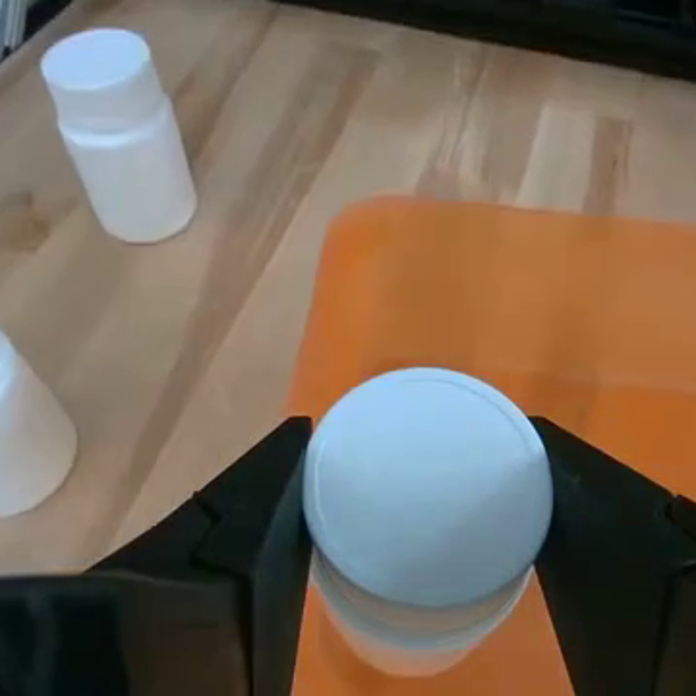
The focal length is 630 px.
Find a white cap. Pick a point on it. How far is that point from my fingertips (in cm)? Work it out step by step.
Where the fingertips would meet: pixel (429, 451), depth ≈ 10.9 cm
White cap: pixel (99, 74), depth ≈ 20.3 cm
Ahead = object depth - fingertip depth = 20.3 - 10.9 = 9.4 cm
Right of the fingertips ≈ -9.7 cm
Down from the fingertips ≈ -10.6 cm
Distance = √(ahead² + right² + down²) = √(9.4² + (-9.7)² + (-10.6)²) = 17.2 cm
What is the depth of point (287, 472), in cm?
8.2
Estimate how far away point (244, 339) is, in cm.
22.8
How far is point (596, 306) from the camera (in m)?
0.195
